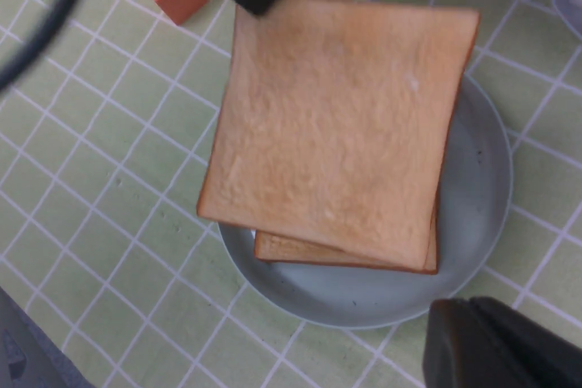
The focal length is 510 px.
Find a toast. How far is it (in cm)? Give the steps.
Pixel: (322, 176)
Endpoints: (225, 92), (446, 141)
Apparent span = sqrt((446 - 225)^2 + (141 - 92)^2) = 226 px
Real span: about 11.3 cm
Depth = focal length * real span / apparent span = 510 * 11.3 / 226 = 25.5 cm
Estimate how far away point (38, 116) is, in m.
0.452
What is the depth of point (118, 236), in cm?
39.8
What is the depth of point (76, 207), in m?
0.418
